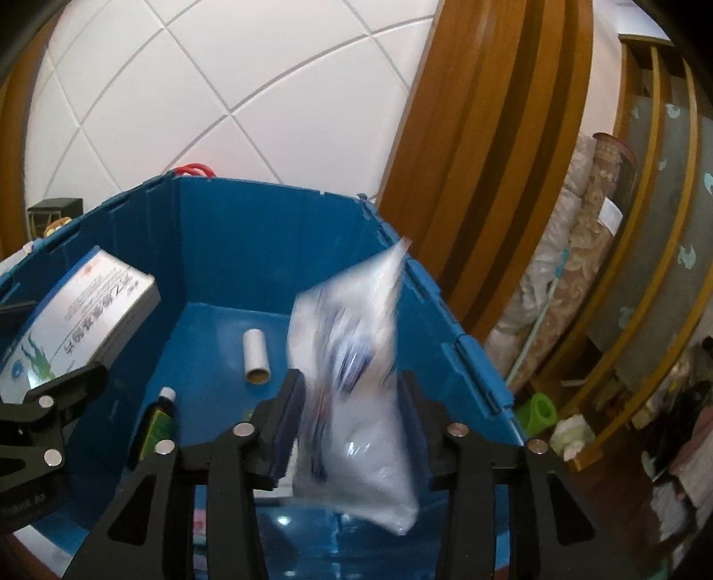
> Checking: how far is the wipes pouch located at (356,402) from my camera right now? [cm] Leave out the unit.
9.0
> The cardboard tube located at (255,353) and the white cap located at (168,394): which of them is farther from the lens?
cardboard tube
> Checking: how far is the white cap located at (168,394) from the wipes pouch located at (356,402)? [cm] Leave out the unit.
37.6
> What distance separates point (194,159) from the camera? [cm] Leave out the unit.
57.7
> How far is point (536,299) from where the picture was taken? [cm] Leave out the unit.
69.4
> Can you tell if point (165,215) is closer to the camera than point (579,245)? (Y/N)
Y
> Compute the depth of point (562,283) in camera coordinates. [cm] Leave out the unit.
72.0
